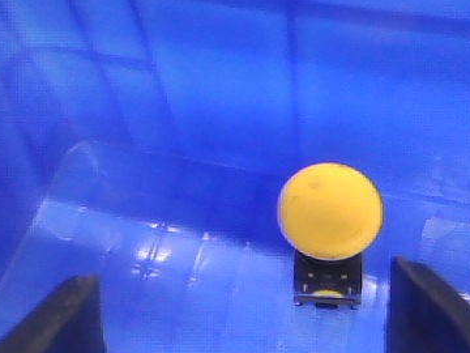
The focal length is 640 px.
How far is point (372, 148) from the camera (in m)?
0.290
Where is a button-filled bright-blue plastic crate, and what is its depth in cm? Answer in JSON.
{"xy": [80, 76], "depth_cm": 30.6}
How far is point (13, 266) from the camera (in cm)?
32.2
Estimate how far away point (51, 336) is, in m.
0.090
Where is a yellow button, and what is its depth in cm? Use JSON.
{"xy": [329, 201], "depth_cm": 24.0}
